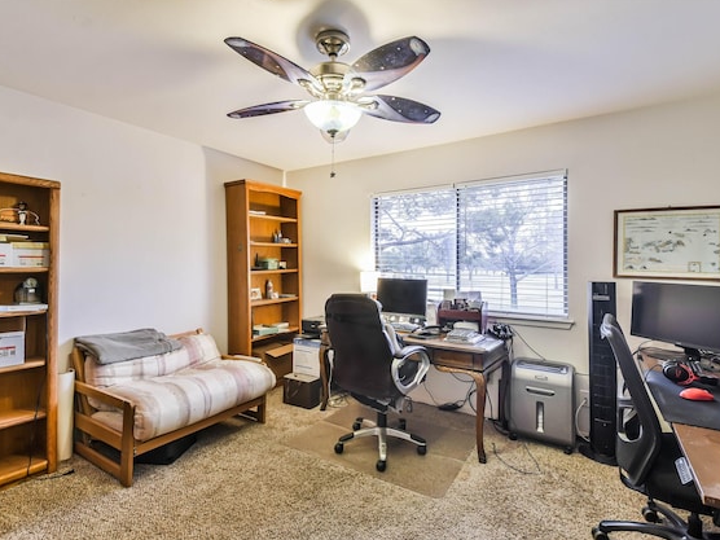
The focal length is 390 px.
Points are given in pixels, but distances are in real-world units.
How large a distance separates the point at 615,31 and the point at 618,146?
3.85 feet

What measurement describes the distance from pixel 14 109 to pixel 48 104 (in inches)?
7.7

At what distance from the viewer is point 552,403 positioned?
107 inches

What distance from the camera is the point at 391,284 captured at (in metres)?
3.54

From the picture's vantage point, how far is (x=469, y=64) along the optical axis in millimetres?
2111

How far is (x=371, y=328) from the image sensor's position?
2.44 m

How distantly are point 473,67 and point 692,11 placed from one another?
3.06ft

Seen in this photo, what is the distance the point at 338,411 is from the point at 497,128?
8.90 ft

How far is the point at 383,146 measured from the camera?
3.64 meters

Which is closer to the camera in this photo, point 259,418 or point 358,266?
point 259,418

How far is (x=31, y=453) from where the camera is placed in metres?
2.52

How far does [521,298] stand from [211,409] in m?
2.50

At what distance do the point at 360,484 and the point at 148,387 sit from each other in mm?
1502

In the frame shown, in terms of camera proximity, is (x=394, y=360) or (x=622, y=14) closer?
(x=622, y=14)

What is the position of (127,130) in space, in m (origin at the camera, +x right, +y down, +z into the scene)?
(-1.83, -1.10, 3.07)

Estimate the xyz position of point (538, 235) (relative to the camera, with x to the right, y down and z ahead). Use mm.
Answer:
(1425, -280, 3121)

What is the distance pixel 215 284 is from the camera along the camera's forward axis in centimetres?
383

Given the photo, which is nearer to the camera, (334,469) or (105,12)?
(105,12)

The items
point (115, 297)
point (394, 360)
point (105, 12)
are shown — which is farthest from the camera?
point (115, 297)

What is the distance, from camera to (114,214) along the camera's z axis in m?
3.02

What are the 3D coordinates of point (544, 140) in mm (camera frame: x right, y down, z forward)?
(1442, -1012, 3044)

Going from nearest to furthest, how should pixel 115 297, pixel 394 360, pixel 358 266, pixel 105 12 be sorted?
1. pixel 105 12
2. pixel 394 360
3. pixel 115 297
4. pixel 358 266

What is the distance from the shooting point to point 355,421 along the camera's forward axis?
3014mm
